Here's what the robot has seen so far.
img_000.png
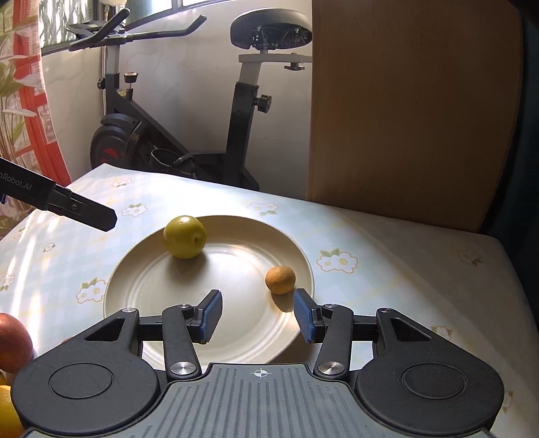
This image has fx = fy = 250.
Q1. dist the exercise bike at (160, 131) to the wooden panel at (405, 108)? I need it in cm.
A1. 78.6

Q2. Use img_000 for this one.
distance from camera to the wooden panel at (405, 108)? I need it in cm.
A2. 25.5

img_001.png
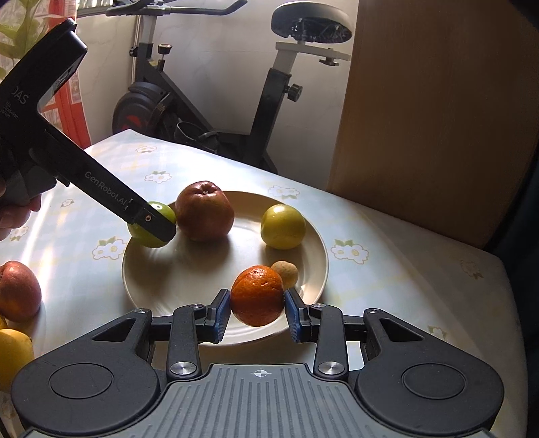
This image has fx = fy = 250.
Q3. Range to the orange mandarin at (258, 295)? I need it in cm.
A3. 12.5

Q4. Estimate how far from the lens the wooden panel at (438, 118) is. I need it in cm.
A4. 24.7

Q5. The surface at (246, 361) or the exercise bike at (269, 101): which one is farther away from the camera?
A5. exercise bike at (269, 101)

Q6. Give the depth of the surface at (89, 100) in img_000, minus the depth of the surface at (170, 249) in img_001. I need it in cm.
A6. 69.7

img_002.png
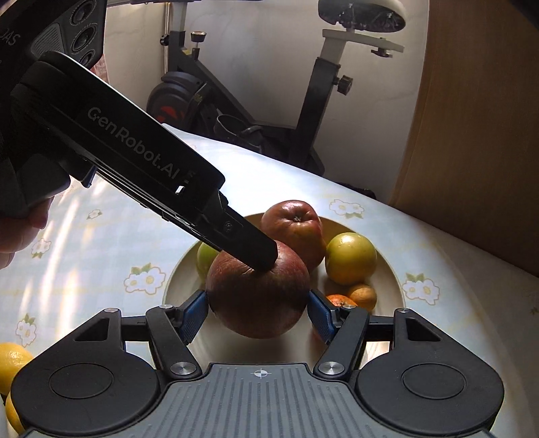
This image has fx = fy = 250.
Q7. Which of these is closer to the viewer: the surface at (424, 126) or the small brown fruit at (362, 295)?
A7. small brown fruit at (362, 295)

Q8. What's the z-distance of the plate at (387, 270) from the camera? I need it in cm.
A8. 20.0

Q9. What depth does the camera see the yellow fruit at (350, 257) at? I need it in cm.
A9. 19.1

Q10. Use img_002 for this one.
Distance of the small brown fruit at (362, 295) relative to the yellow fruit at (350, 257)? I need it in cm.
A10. 3.1

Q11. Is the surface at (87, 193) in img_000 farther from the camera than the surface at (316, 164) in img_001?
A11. Nope.

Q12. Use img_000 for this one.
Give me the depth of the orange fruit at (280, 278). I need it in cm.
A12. 21.6

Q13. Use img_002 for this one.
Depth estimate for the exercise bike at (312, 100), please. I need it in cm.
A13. 59.6

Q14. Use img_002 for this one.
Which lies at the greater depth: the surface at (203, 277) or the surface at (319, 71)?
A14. surface at (319, 71)

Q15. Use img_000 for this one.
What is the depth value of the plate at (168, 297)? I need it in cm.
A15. 23.1

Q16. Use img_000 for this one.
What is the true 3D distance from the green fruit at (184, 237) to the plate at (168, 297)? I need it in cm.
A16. 6.2

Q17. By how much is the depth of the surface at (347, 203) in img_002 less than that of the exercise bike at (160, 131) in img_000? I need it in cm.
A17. 48.3

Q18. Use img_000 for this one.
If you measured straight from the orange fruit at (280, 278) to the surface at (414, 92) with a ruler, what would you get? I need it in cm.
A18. 28.3

